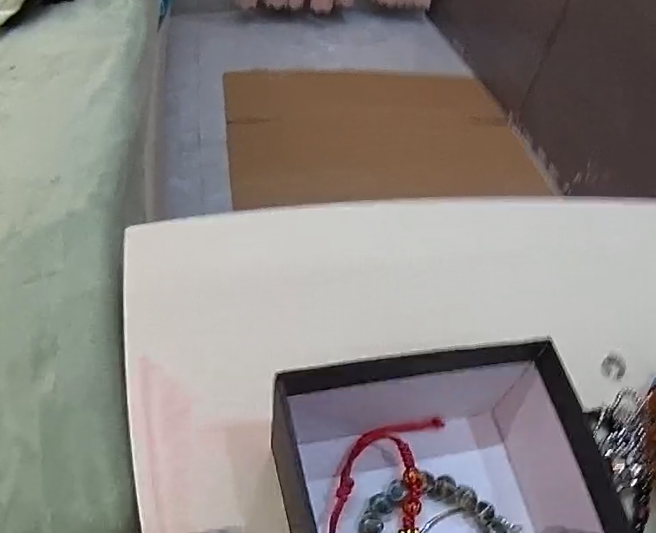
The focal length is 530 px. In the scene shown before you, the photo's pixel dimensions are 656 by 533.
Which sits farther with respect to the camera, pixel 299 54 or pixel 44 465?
pixel 299 54

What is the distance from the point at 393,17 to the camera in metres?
1.65

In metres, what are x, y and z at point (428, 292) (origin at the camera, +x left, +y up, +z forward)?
(-0.051, -0.013, 0.269)

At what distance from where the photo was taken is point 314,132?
1129mm

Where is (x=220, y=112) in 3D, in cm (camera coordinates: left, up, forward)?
(24.4, 35.5, 115.9)

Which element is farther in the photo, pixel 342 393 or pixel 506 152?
pixel 506 152

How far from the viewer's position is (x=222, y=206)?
94.8 centimetres

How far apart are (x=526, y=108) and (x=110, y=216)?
3.703ft

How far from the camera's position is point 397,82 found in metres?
1.32

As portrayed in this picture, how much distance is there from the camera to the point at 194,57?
4.387 feet

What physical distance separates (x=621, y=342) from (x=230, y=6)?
1629mm

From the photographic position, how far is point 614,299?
0.933ft

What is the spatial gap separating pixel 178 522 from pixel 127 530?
0.03 meters

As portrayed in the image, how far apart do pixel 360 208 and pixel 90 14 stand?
1.447 ft

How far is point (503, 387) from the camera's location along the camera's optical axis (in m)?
0.20

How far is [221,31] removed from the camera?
4.782 feet

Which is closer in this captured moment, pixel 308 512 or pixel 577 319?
pixel 308 512

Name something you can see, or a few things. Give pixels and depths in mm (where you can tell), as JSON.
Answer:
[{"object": "box", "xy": [298, 487], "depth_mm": 147}, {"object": "white table", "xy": [430, 278], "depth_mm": 275}, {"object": "red bracelet", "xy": [376, 487]}]
